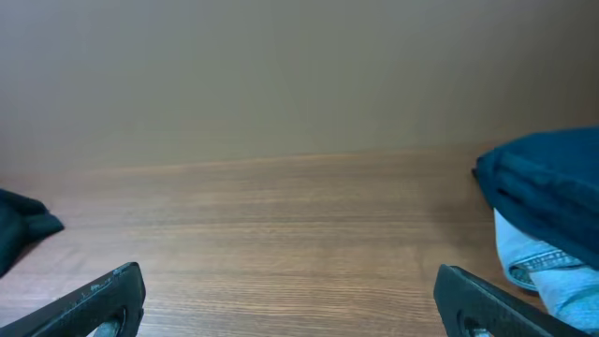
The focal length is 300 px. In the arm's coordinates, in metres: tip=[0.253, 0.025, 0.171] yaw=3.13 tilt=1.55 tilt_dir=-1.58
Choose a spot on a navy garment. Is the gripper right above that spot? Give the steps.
Navy garment: at (552, 178)
Spot straight below the gripper: below the picture
Gap right in the picture ≈ 0.220 m
Gap up in the picture ≈ 0.170 m
Picture right, in the arm's axes = (cos(yaw), sin(yaw)) = (cos(3.13), sin(3.13)) = (-1.000, 0.012)
Picture up, in the arm's axes = (-sin(yaw), cos(yaw)) = (-0.012, -1.000)
Move = gap right × picture right + gap up × picture up = 0.220 × (-1.000, 0.012) + 0.170 × (-0.012, -1.000) = (-0.222, -0.167) m
Goal = tip + move = (0.253, 0.025) + (-0.222, -0.167) = (0.031, -0.142) m
Length of the move = √((-0.222)² + (-0.167)²) = 0.278 m
Lined up (within 0.02 m)? 0.278 ≥ 0.02, so no
